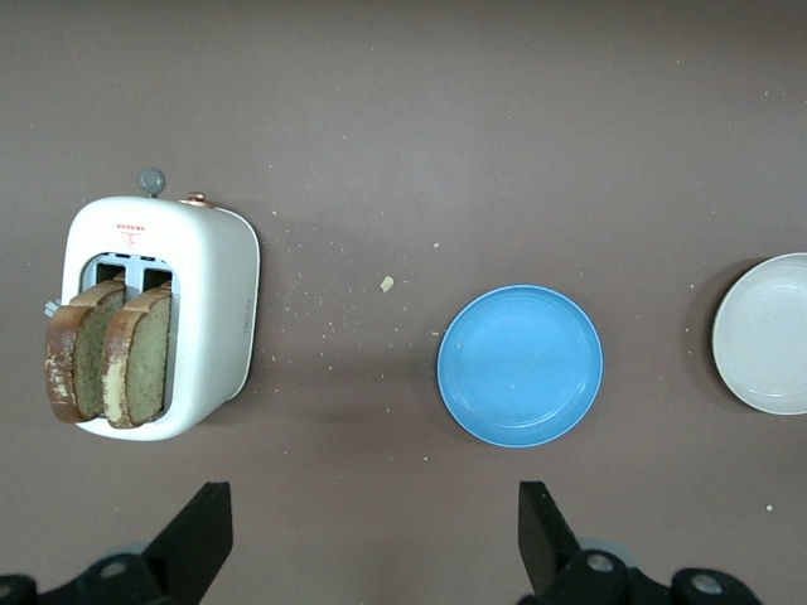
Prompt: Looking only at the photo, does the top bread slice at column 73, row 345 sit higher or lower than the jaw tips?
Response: higher

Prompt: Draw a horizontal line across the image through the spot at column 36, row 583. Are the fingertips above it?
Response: yes

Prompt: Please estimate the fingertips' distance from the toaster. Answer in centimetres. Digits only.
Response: 34.0

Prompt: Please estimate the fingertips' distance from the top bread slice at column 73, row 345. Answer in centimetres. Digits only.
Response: 31.4

